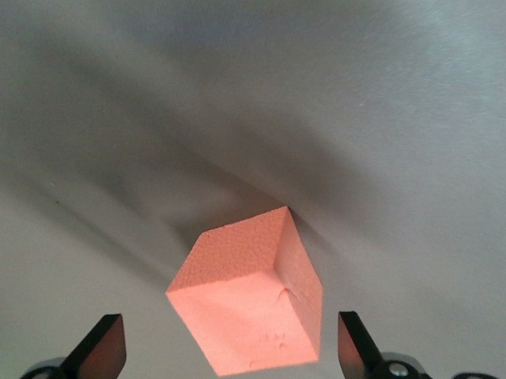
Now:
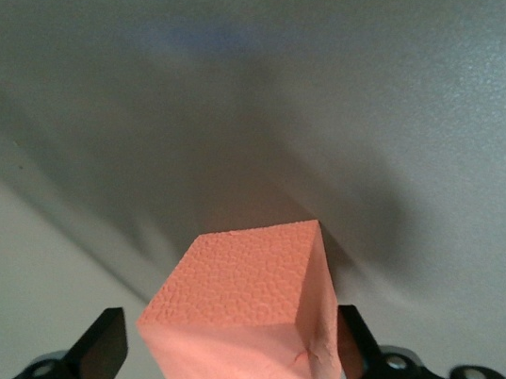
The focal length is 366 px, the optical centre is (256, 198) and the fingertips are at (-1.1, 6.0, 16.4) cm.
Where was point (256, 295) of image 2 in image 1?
[247, 259]
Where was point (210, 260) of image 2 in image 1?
[212, 246]
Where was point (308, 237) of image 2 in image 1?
[280, 217]
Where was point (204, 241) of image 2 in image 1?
[206, 236]
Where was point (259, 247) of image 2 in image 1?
[246, 231]
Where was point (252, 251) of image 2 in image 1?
[241, 234]
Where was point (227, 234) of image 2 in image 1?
[223, 228]
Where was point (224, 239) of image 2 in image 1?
[221, 231]
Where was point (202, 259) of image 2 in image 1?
[206, 247]
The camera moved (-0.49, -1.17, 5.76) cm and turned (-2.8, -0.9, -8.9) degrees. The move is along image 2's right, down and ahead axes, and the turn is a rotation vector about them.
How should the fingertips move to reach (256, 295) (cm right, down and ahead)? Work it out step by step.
In image 1: (247, 259)
Lens distortion: small
Corrected for the turn = (247, 259) rotated by (2.8, 0.9, 8.9) degrees = (245, 239)
Shift in y = 239 - 295 = -56 px
Pixels from centre = 239 - 198 = 41 px
Depth = (focal length * move down - pixels from centre * move ahead) / shift = (366 * (-1.17) - 41 * 5.76) / (-56) = (-428.22 - 236.16) / (-56) = -664.38 / (-56) = 11.9 cm
Right of the camera = (x - centre x) * depth / focal length = (256 - 256) * 11.9 / 366 = 0.0 cm
Down from the camera = (y - centre y) * depth / focal length = (295 - 198) * 11.9 / 366 = 3.2 cm
Offset = (right, down, depth) - fingertips = (0.0, 3.2, 11.9) - (-1.1, 6.0, 16.4) = (1.1, -2.8, -4.5) cm
If I closed now, would that point be between the fingertips? no
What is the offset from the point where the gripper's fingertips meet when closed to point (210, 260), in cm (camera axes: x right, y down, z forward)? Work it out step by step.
In image 1: (212, 246)
Lens distortion: small
Corrected for the turn = (212, 246) rotated by (2.8, 0.9, 8.9) degrees = (213, 221)
Shift in y = 221 - 260 = -39 px
Pixels from centre = 221 - 198 = 23 px
Depth = (focal length * move down - pixels from centre * move ahead) / shift = (366 * (-1.17) - 23 * 5.76) / (-39) = (-428.22 - 132.48) / (-39) = -560.7 / (-39) = 14.4 cm
Right of the camera = (x - centre x) * depth / focal length = (210 - 256) * 14.4 / 366 = -1.8 cm
Down from the camera = (y - centre y) * depth / focal length = (260 - 198) * 14.4 / 366 = 2.4 cm
Offset = (right, down, depth) - fingertips = (-1.8, 2.4, 14.4) - (-1.1, 6.0, 16.4) = (-0.7, -3.6, -2.0) cm
If I closed now, would that point be between the fingertips? no
